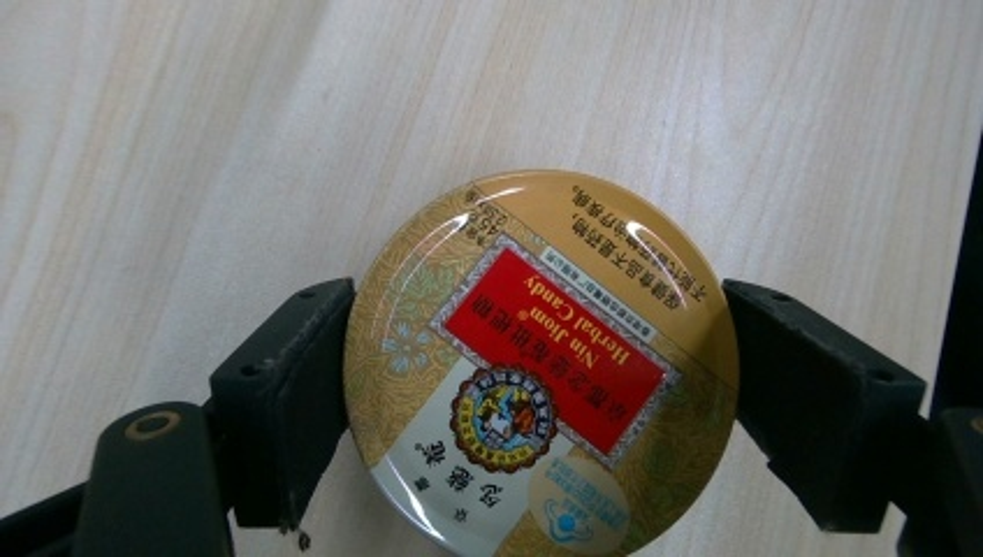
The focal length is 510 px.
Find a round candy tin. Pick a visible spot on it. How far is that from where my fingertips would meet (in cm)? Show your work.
Where the fingertips would meet: pixel (534, 312), depth ≈ 11.4 cm
Round candy tin: pixel (541, 346), depth ≈ 8.3 cm
Forward = object depth − fingertip depth = 8.3 − 11.4 = -3.1 cm
Right of the fingertips ≈ -0.1 cm
Down from the fingertips ≈ 0.4 cm
Straight-line distance = √(forward² + right² + down²) = √((-3.1)² + (-0.1)² + 0.4²) = 3.1 cm
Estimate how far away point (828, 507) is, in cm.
7.0
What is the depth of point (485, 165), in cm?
12.5
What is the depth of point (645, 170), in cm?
12.9
